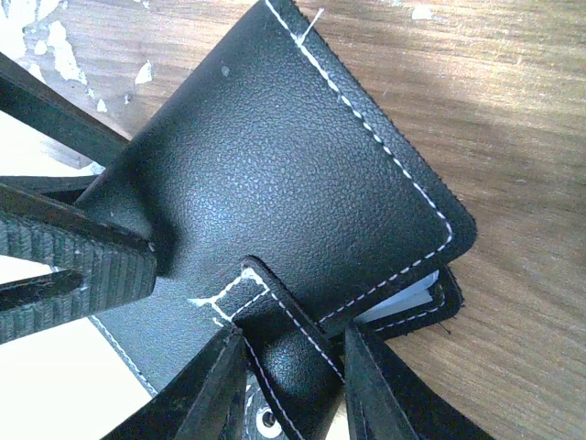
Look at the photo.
What depth would a depth sensor at the camera report for the surface at 216,25? Give it in meters. Digits only.
=> 0.109
Is the surface at 261,353 less than 0.07 m from the camera? Return a boolean.
=> false
distance from camera to the surface at 355,282? Give it in meters. Digits only.
=> 0.077
What's the distance from my viewpoint to the surface at 120,89? Give it in meters. Digits only.
=> 0.130
What is the distance between the camera and the surface at 376,64? Give it in meters. Digits only.
=> 0.090
Distance of the surface at 350,273 from the lens? Give it in meters. Digits only.
=> 0.077
0.1 m — is the surface at 225,396 closer than that to the camera? Return a boolean.
=> true
